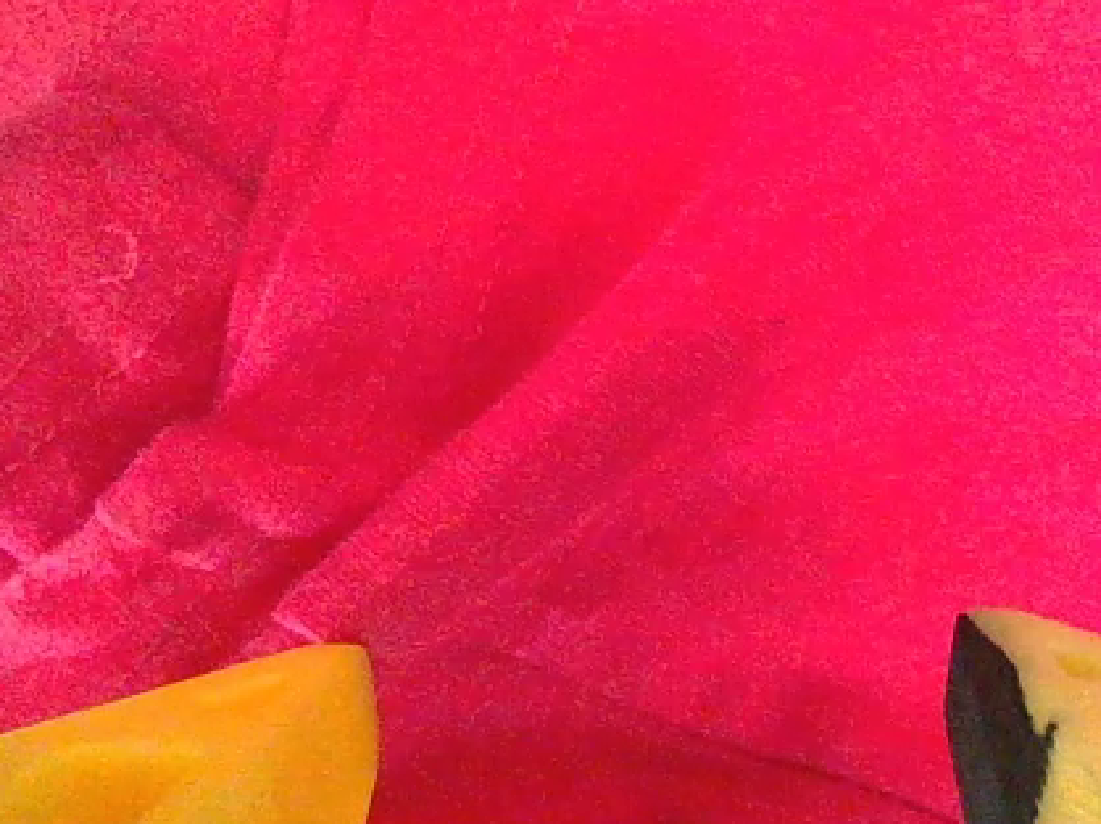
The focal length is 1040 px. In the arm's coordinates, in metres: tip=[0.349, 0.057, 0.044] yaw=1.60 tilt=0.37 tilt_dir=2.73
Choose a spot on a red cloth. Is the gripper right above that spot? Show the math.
Red cloth: at (514, 177)
Where the gripper would land: (620, 551)
Error right in the picture ≈ -0.011 m
Error up in the picture ≈ 0.044 m
Picture right, in the arm's axes = (cos(yaw), sin(yaw)) = (cos(1.60), sin(1.60)) = (-0.029, 1.000)
Picture up, in the arm's axes = (-sin(yaw), cos(yaw)) = (-1.000, -0.029)
Move = error right × picture right + error up × picture up = -0.011 × (-0.029, 1.000) + 0.044 × (-1.000, -0.029) = (-0.044, -0.012) m
Goal = tip + move = (0.349, 0.057) + (-0.044, -0.012) = (0.305, 0.045) m
Length of the move = √((-0.044)² + (-0.012)²) = 0.046 m
Lined up (within 0.02 m)? 0.046 ≥ 0.02, so no
